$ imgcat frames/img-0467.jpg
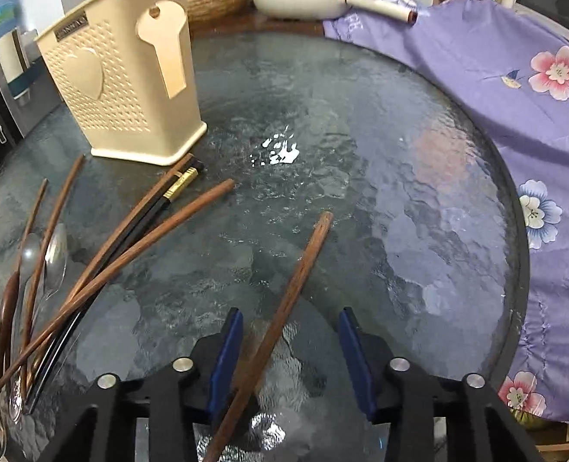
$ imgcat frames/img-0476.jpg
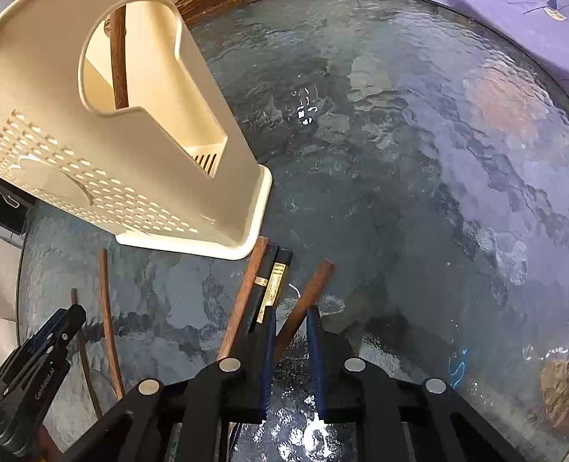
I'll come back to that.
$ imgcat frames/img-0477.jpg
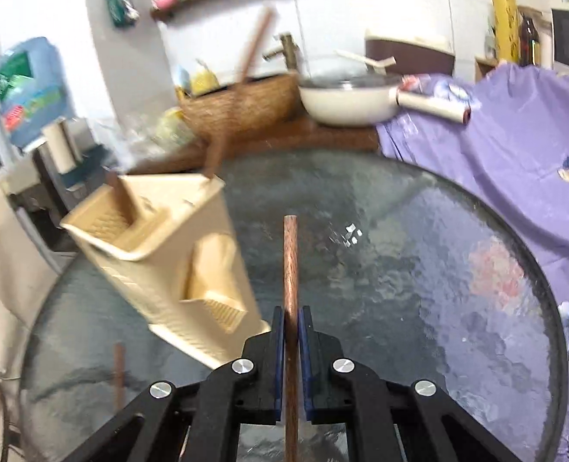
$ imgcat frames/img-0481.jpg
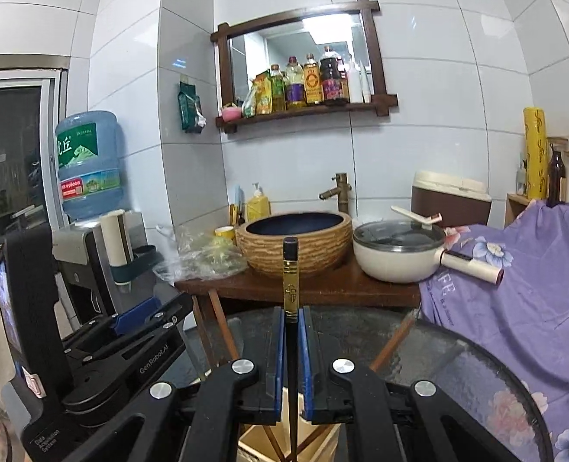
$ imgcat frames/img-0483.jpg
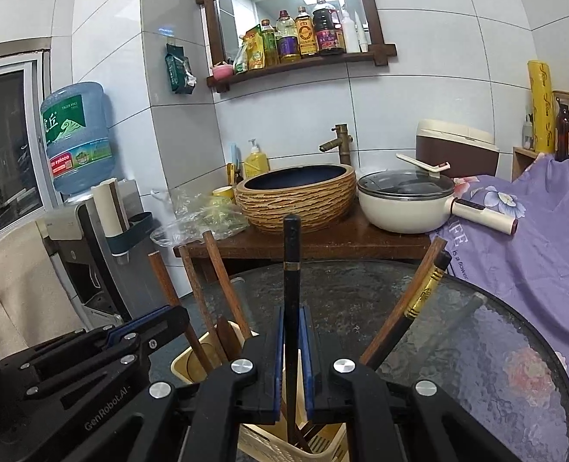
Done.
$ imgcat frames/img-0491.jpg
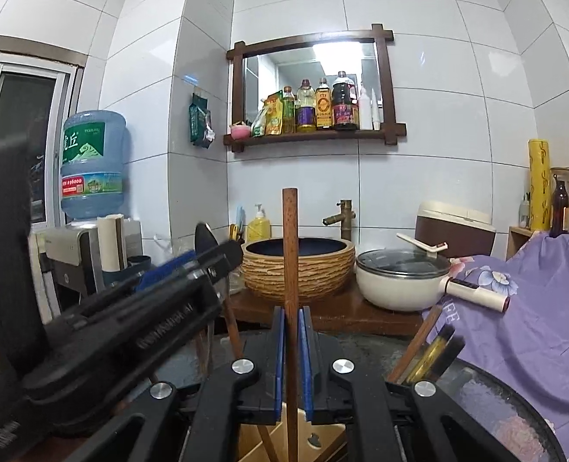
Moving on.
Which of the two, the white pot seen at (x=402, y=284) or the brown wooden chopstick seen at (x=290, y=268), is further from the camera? The white pot
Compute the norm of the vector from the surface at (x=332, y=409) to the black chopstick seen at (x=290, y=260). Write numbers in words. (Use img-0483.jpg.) Six centimetres
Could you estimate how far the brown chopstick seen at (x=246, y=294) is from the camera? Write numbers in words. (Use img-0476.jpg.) Thirteen centimetres
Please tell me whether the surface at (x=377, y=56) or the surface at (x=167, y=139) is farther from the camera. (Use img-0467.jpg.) The surface at (x=377, y=56)
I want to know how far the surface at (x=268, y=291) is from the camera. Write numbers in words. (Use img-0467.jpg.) Fifteen centimetres
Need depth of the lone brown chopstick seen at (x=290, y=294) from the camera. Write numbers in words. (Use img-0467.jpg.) Fourteen centimetres
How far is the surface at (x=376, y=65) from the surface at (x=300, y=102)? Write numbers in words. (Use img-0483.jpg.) Thirty-four centimetres
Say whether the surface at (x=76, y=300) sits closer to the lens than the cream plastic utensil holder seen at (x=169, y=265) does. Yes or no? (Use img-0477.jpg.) No
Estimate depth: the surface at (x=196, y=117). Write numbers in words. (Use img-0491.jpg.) Ninety centimetres
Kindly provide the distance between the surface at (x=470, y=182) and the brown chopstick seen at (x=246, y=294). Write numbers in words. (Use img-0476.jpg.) Fourteen centimetres
